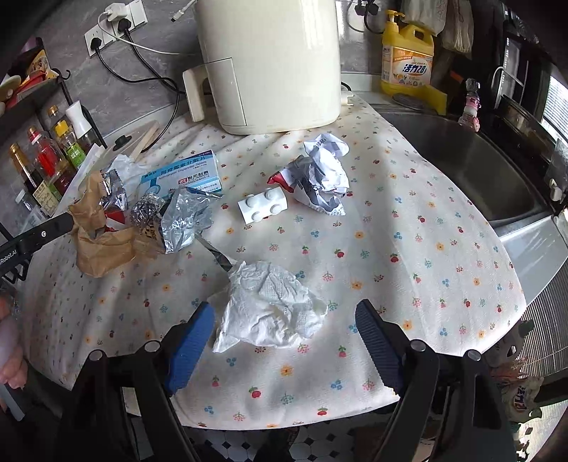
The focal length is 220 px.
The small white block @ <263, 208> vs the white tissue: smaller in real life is the small white block.
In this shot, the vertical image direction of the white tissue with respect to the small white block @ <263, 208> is down.
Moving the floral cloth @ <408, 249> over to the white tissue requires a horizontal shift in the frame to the left.
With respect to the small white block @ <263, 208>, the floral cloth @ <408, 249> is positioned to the right in the frame.
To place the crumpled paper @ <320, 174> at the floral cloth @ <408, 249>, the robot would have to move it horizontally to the right in the image.
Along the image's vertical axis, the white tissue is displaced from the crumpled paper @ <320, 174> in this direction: down.
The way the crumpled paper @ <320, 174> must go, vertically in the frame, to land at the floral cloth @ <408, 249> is down.
